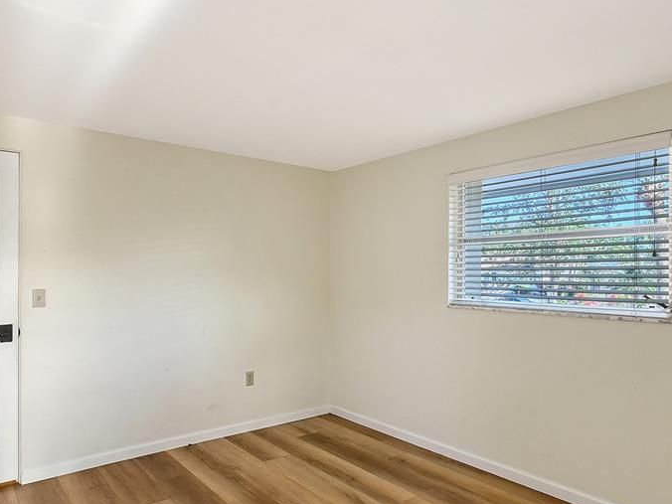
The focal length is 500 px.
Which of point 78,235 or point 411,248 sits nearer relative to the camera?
point 78,235

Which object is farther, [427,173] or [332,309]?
[332,309]

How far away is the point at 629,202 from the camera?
2811 millimetres

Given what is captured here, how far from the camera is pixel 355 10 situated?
188 centimetres

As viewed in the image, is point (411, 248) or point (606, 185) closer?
point (606, 185)

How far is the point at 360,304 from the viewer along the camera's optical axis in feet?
14.8

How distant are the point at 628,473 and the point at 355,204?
2815 mm

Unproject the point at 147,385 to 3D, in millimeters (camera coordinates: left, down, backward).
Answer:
(1402, 988, -3641)

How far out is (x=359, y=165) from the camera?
4.54 m

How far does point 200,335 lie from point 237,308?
0.39 metres

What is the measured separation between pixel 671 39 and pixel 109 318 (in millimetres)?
3549

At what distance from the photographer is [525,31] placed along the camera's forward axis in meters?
2.06

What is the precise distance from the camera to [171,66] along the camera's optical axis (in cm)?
235

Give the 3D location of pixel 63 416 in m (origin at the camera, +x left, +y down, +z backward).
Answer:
(1.84, 1.10, -3.27)

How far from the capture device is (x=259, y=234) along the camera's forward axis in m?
4.34

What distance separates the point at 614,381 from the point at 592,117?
1487mm

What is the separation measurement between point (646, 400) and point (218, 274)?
2.99 meters

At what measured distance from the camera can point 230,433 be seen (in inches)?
160

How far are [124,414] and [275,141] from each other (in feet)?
7.49

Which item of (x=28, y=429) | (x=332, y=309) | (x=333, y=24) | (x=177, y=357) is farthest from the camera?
(x=332, y=309)

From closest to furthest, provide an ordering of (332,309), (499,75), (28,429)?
(499,75) < (28,429) < (332,309)

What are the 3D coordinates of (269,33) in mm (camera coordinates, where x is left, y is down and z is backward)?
(274, -896, -2042)

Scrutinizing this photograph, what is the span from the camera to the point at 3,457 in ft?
10.0
